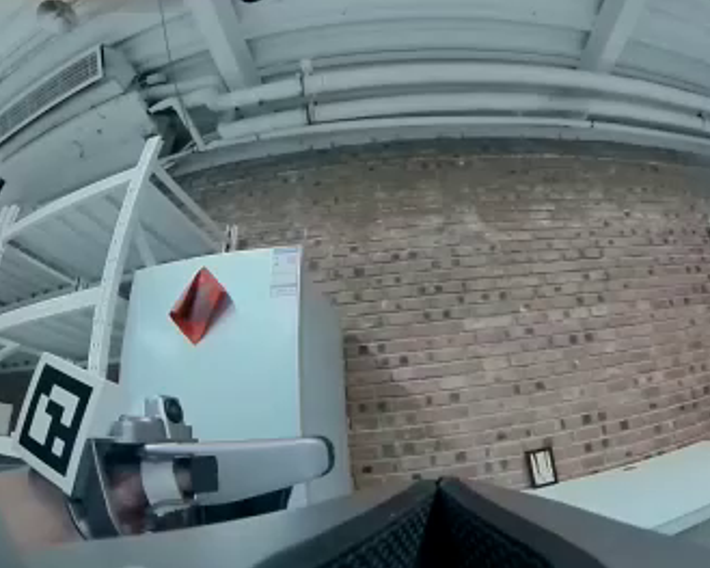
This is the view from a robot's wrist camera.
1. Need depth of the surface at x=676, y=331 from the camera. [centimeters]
108.0 cm
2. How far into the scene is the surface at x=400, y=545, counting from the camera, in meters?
0.070 m
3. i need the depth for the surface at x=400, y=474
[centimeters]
112.4 cm
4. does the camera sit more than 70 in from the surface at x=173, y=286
no
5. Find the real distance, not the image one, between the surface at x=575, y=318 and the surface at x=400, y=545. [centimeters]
149.7 cm
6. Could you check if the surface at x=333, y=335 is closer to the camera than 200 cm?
yes
